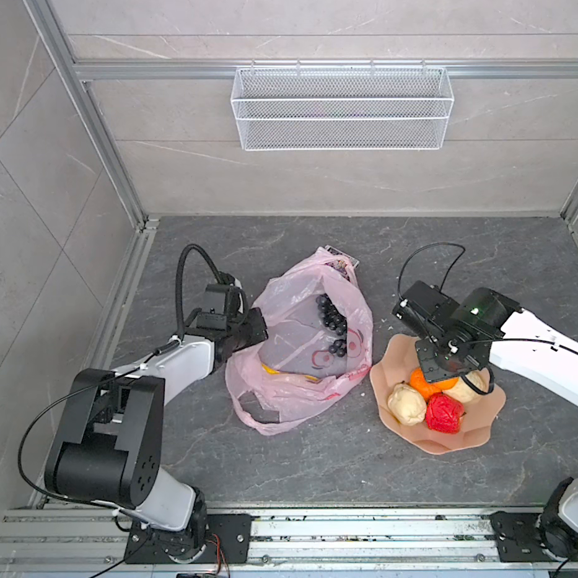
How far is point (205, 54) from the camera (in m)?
0.924
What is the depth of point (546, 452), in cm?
84.7
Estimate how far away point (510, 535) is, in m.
0.747
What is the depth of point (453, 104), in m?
0.869
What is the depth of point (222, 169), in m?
1.155
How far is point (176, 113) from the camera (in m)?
1.032
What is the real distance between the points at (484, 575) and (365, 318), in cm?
46.2
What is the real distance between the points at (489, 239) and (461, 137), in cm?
28.1
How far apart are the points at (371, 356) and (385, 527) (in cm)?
29.1
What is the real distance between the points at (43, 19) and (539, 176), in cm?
115.4
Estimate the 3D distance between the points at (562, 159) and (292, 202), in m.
0.706
